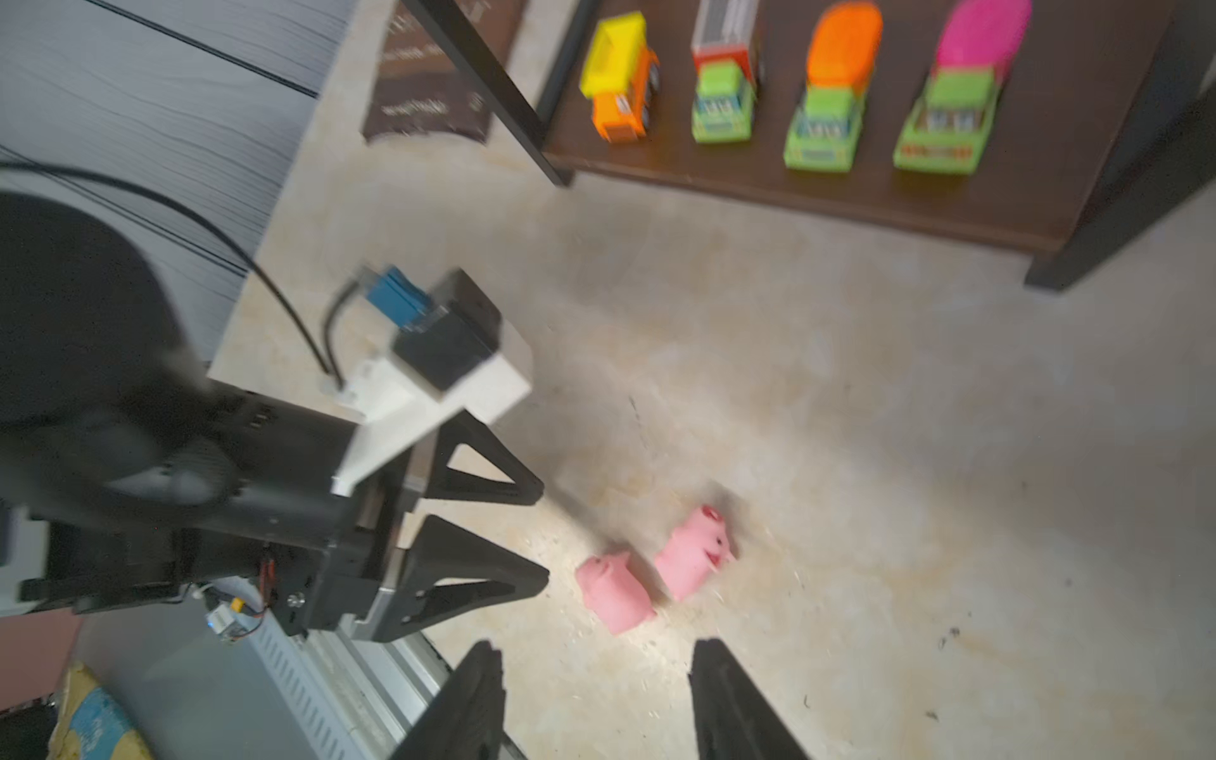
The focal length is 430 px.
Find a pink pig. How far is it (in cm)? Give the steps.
Position in the image: (694, 552)
Edges: (662, 578), (725, 526)
Size in the image = √((725 − 662)² + (578 − 526)²) = 82 px
Real size ≈ 4.4 cm
Depth = focal length × real size ÷ size in the image = 430 × 4.4 ÷ 82 = 23.1 cm
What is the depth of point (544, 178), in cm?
33.5
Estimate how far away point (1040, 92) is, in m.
0.17
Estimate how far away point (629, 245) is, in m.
0.29
